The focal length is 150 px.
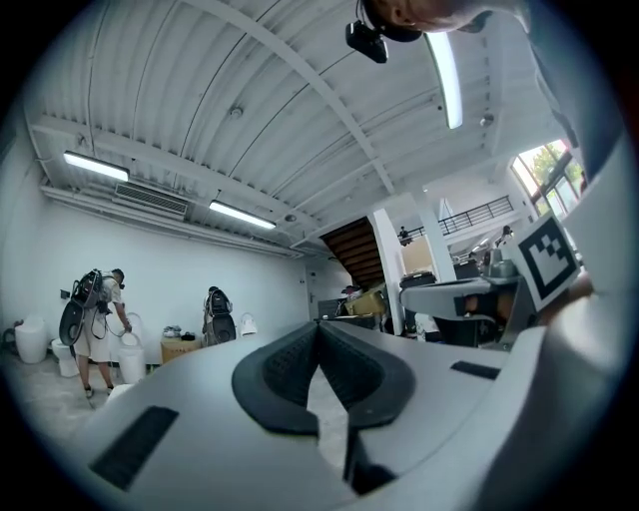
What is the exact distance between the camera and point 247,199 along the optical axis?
2.123 meters

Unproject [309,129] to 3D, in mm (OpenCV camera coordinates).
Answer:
(-90, -1337, 1370)

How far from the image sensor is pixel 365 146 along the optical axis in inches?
57.17

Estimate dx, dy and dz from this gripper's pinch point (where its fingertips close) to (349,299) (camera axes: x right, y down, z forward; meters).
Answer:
(0.614, 0.864, 2.650)

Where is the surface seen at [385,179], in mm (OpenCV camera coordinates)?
(1007, -1072, 1975)

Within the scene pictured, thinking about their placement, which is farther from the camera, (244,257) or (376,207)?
(244,257)

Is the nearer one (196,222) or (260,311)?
(196,222)

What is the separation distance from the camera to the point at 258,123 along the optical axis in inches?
47.69

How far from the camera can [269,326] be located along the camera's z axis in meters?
3.321

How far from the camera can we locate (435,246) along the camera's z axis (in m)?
1.807

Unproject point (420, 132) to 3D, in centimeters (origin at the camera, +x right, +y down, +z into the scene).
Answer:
(129.2, -149.9, 135.8)

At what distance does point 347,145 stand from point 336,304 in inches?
103.19

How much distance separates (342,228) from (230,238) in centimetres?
243.7

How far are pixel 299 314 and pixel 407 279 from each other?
3127 millimetres

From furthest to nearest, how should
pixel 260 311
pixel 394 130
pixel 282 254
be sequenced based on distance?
pixel 282 254
pixel 260 311
pixel 394 130

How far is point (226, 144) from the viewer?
134.9 cm

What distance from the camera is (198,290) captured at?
2380 millimetres

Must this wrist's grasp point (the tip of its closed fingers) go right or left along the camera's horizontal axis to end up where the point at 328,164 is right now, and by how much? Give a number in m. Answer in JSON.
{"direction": "right", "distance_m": 0.151}

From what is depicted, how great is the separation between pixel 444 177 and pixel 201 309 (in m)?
4.768

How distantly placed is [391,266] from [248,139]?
9.626 ft

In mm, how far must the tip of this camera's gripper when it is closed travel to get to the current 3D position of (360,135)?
1835

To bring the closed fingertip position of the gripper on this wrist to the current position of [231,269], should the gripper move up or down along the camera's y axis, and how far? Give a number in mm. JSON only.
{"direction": "down", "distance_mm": 343}

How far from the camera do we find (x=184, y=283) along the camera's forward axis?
221.0 centimetres

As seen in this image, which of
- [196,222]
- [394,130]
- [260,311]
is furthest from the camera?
[260,311]

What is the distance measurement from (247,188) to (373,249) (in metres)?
3.039

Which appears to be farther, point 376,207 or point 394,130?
point 376,207

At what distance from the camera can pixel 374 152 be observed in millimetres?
1548
